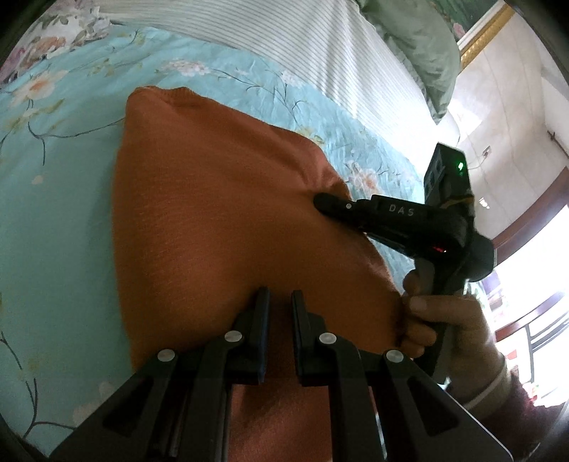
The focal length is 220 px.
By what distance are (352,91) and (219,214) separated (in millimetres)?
575

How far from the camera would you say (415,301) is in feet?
0.43

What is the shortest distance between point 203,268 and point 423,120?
0.88 m

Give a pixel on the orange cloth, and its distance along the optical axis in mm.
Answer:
(221, 220), 130 mm

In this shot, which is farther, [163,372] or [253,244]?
[253,244]

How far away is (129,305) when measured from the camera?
0.274 ft

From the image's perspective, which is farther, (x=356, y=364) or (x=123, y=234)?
(x=123, y=234)

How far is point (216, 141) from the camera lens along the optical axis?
6.47 inches

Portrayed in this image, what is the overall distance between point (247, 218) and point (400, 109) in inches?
28.05

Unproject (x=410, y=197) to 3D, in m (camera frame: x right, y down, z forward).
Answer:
(0.322, -0.103, 0.470)

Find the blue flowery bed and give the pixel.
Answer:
(60,185)

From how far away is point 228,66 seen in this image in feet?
1.01

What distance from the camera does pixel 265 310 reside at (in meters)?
0.10

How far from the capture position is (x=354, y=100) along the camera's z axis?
50.5cm

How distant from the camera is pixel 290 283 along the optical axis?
0.14 m

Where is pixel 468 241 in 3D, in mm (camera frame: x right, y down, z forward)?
(132, 2, 113)

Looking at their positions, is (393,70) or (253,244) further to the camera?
(393,70)

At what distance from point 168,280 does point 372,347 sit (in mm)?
141

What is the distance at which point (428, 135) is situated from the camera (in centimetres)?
66.1
